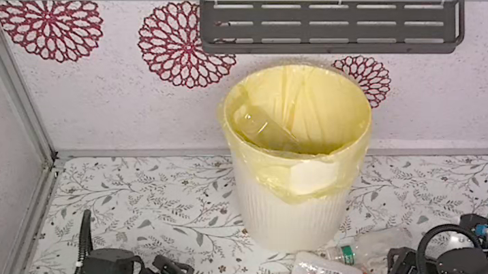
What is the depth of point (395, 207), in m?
1.141
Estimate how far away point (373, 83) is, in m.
1.141
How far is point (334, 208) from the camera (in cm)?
96.4
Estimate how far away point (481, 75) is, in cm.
112.6
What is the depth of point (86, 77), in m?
1.108
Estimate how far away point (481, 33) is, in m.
1.048
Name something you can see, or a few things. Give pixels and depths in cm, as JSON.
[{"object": "cream ribbed waste bin", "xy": [261, 214], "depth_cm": 110.8}]
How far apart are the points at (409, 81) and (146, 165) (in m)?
0.640
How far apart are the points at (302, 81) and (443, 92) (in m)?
0.370
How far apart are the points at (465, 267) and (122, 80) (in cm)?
84.2
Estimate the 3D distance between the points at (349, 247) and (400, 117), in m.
0.388
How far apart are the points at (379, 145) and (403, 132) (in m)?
0.066
